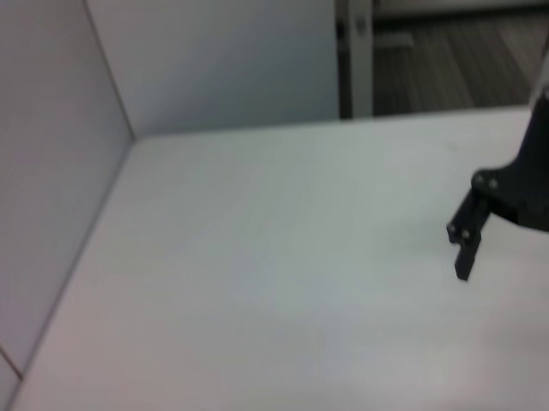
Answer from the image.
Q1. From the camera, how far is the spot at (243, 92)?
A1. 28.2 inches.

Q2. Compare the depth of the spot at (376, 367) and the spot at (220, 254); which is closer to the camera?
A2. The spot at (376, 367).

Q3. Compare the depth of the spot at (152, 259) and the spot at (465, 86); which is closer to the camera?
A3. The spot at (152, 259).

